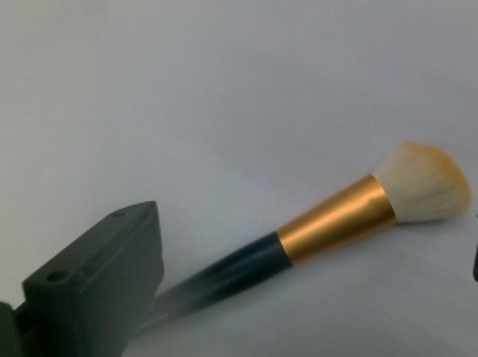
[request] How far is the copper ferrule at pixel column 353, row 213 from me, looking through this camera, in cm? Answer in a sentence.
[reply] Along the camera's viewing axis, the copper ferrule at pixel column 353, row 213 is 14.2 centimetres out.
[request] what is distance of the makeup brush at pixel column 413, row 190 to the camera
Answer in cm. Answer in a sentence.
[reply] The makeup brush at pixel column 413, row 190 appears at a camera distance of 13.7 centimetres.
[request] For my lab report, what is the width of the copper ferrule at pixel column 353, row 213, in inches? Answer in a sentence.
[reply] For the copper ferrule at pixel column 353, row 213, the width is 0.7 inches.
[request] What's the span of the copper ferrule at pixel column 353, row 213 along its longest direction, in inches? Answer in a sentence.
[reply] In real life, the copper ferrule at pixel column 353, row 213 is about 1.8 inches long.
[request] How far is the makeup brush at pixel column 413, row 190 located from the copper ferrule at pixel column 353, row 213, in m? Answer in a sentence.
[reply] The direct distance between the makeup brush at pixel column 413, row 190 and the copper ferrule at pixel column 353, row 213 works out to 0.025 metres.
